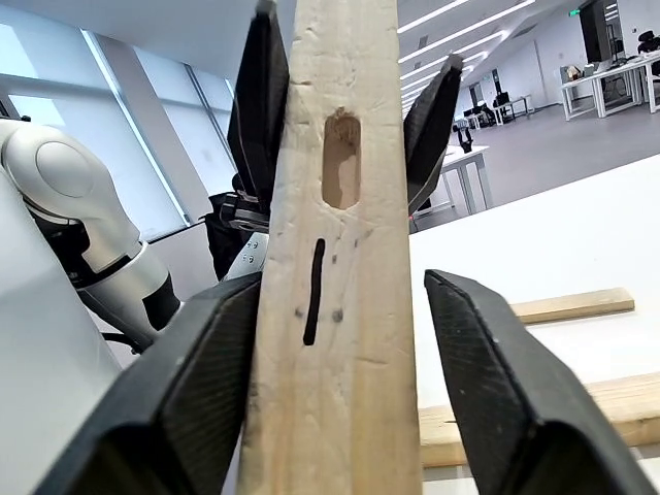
- Find a slotted leg. Give the pixel, then the depth in cm.
- (340, 308), 7.7 centimeters
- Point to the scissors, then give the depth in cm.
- The camera can't see the scissors from here.
